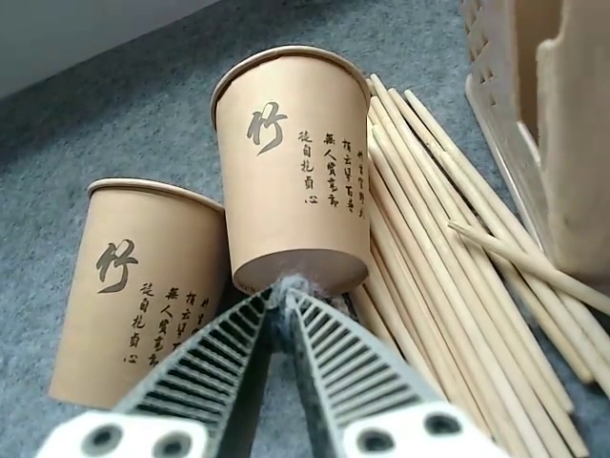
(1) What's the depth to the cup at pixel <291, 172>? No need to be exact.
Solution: 15 cm
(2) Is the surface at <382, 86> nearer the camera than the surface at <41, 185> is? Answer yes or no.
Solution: Yes
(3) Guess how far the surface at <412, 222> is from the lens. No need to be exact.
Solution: 20 cm
